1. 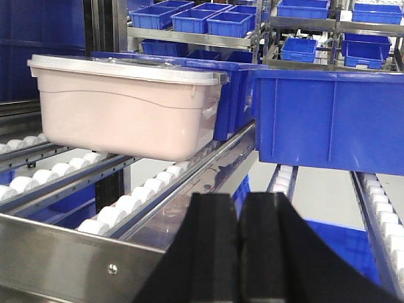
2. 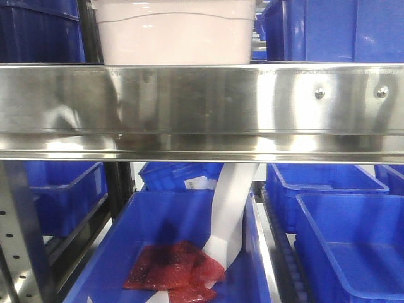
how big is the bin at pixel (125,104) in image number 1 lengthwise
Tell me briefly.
0.294 m, roughly.
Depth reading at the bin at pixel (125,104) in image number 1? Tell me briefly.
About 0.571 m.
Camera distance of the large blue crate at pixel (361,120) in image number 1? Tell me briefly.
The depth is 0.607 m.
